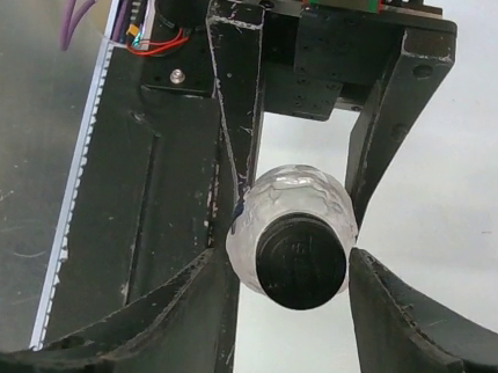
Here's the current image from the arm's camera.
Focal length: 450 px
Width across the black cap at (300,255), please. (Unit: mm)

29 millimeters

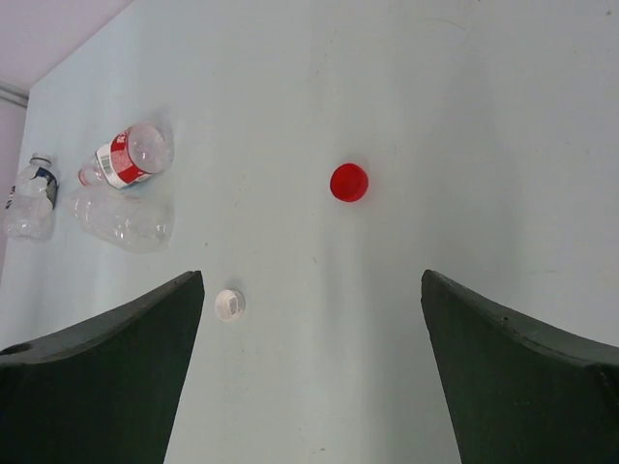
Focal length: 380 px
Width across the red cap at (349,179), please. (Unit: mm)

32 millimeters

